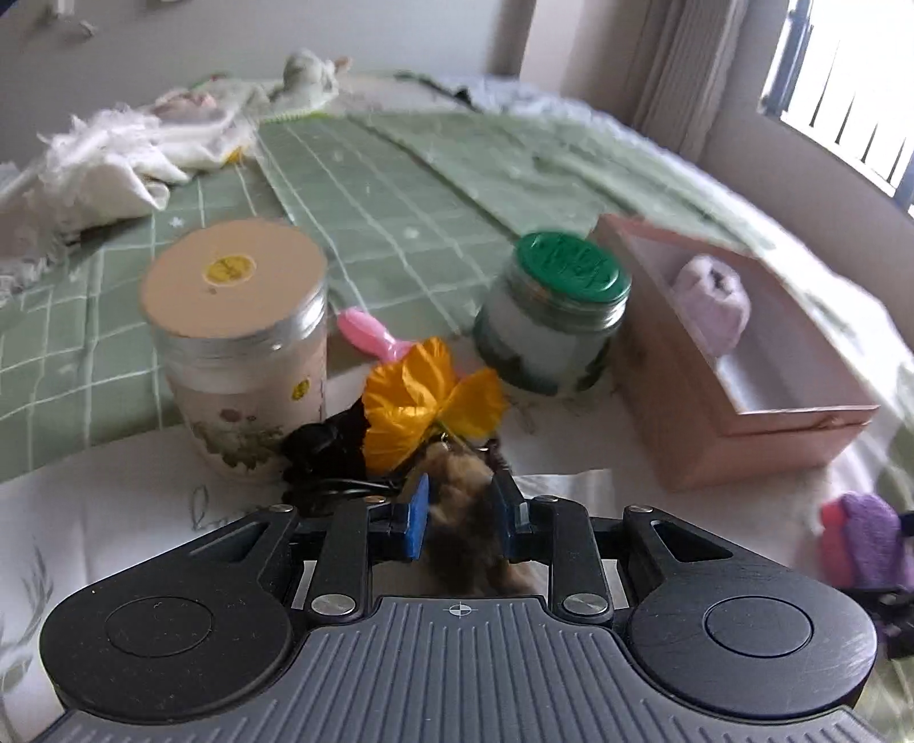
| the green-lidded jar @ <557, 309> breadth (meters) | 0.075 |
| lens-to-orange fabric flower distance (meters) | 0.189 |
| the tan-lidded jar @ <239, 320> distance from lens (meters) | 0.126 |
